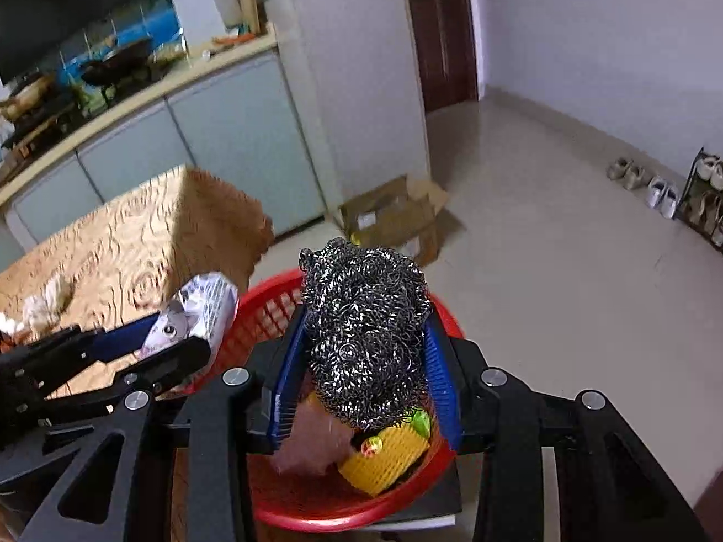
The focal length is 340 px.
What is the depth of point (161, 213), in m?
0.405
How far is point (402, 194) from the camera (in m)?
1.090
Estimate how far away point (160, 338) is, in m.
0.159
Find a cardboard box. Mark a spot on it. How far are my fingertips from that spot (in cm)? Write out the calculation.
Where the fingertips would meet: pixel (368, 324), depth ≈ 12.9 cm
Cardboard box: pixel (397, 213), depth ≈ 100.1 cm
Forward = object depth - fingertip depth = 100.1 - 12.9 = 87.2 cm
Right of the fingertips ≈ 9.2 cm
Down from the fingertips ≈ -8.8 cm
Distance = √(forward² + right² + down²) = √(87.2² + 9.2² + (-8.8)²) = 88.1 cm
